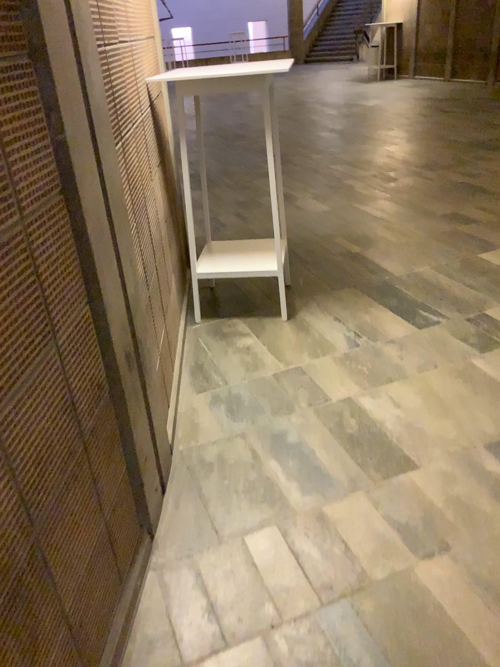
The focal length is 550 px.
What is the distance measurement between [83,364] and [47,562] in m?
0.41

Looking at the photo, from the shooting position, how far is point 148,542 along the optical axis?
63.5 inches

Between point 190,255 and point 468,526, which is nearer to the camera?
point 468,526

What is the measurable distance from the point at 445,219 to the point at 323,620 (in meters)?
3.26

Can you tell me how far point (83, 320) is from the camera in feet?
4.06

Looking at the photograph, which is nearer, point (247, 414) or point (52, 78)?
point (52, 78)

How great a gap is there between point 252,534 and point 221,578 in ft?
0.57

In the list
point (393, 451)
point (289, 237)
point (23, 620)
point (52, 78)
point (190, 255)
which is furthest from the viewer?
point (289, 237)

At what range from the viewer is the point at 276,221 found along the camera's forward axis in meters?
2.94

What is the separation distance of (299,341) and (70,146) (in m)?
1.66

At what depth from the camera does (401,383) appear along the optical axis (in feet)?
7.53

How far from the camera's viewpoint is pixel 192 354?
2639 mm

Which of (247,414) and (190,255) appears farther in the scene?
(190,255)

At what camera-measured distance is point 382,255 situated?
139 inches

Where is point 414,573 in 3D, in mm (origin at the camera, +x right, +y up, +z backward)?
(454, -679, -1518)

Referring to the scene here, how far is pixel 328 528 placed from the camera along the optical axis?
65.6 inches

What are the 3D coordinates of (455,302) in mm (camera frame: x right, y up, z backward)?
(1079, 125, -2881)

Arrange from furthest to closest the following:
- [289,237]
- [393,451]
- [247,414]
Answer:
[289,237] → [247,414] → [393,451]

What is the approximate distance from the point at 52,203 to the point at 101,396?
19.0 inches

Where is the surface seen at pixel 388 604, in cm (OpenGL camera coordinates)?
(36, -72, -144)

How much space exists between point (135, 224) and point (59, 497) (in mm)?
1009

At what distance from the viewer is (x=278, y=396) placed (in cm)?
228

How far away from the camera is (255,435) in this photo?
81.8 inches
